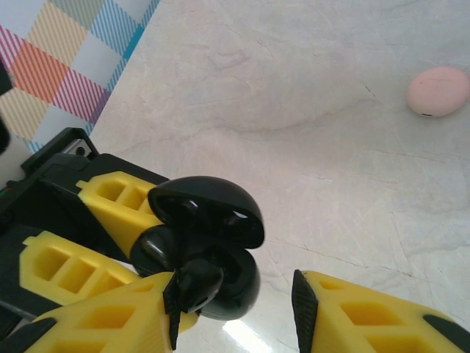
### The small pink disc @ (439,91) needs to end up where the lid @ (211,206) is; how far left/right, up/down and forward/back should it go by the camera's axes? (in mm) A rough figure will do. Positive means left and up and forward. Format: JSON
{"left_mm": 203, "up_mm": -91, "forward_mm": -170}

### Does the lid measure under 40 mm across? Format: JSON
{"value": true}

